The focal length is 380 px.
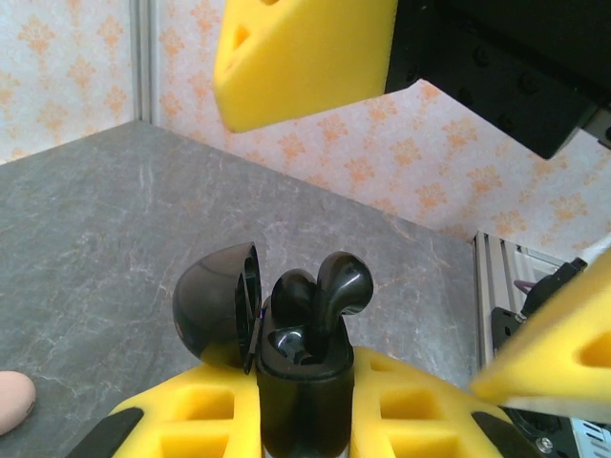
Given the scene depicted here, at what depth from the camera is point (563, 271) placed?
0.348 metres

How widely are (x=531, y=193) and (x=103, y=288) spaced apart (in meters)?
0.655

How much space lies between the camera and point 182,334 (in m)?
0.074

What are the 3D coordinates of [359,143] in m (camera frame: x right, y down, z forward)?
(0.108, -0.159, 0.691)

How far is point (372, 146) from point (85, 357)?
0.547 m

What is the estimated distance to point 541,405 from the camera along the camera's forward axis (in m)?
0.051

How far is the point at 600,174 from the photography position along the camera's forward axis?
0.581 metres

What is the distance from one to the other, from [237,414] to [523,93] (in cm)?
11.1

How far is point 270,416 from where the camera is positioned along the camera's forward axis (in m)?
0.073

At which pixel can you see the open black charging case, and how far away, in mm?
(304, 392), 69 mm

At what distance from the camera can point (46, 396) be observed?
30.3 centimetres

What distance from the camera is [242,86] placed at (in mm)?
84

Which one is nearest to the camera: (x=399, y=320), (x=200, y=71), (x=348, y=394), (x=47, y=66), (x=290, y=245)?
(x=348, y=394)

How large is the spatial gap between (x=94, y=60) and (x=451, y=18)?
0.730 metres

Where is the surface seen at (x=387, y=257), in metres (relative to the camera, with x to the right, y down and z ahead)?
(0.130, 0.041, 0.565)

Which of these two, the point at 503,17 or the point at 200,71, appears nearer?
the point at 503,17

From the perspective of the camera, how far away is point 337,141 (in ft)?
2.312

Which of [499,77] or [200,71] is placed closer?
[499,77]
